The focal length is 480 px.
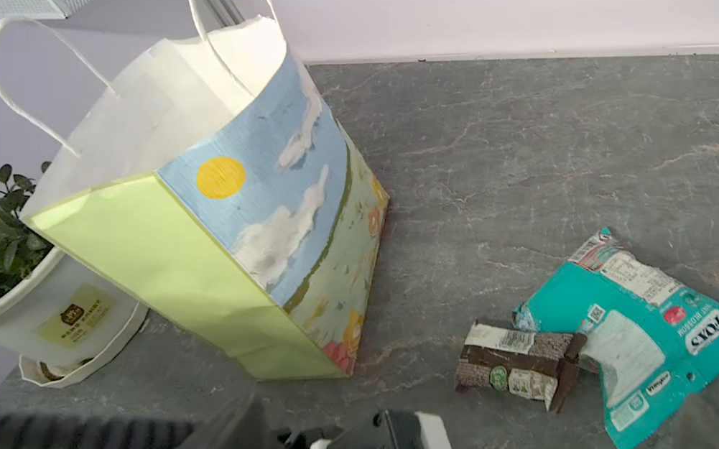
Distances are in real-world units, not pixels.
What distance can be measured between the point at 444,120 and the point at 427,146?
4.9cm

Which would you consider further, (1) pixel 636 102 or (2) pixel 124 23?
(2) pixel 124 23

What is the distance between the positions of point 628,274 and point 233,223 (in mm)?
312

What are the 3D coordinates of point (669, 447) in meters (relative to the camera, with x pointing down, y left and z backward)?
(0.156, -0.231, -0.345)

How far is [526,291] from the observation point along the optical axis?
0.466 meters

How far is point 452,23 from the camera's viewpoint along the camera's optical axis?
0.719m

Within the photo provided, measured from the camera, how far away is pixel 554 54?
64.1cm

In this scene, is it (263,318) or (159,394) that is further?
(159,394)

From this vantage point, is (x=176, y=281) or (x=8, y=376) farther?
(x=8, y=376)

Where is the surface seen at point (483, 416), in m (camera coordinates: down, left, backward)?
(0.151, -0.109, -0.426)

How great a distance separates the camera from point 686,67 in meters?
0.519

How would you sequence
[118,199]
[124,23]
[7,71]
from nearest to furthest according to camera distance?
[118,199] < [7,71] < [124,23]

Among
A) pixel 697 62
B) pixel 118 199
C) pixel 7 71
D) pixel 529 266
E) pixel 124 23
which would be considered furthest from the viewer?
pixel 124 23

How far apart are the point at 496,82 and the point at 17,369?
2.342 feet

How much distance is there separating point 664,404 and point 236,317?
0.339 meters

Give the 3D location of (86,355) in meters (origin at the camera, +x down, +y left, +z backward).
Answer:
(0.132, 0.301, -0.673)

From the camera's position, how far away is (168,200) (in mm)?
355

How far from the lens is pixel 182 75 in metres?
0.510

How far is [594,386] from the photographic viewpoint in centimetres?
39.2

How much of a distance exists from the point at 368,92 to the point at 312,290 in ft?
1.398

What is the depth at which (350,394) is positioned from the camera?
500mm

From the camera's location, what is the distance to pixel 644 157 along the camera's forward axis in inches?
18.92

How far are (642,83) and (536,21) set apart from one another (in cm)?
18.4
